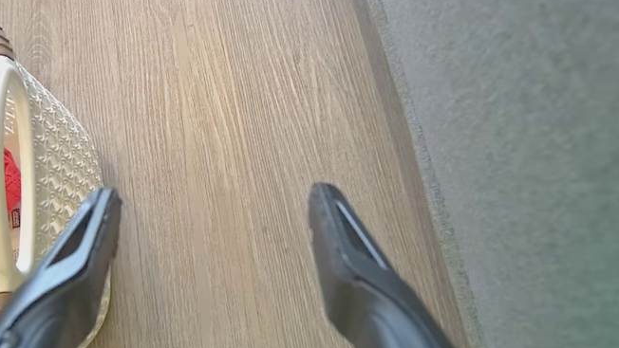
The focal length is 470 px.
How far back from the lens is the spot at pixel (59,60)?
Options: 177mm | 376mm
376mm

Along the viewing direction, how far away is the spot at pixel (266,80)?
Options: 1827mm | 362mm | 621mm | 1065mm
362mm

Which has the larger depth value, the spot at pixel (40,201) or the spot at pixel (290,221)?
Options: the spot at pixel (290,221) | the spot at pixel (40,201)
the spot at pixel (290,221)

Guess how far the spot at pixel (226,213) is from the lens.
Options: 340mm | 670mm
340mm

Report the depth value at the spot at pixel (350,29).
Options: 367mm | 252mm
367mm

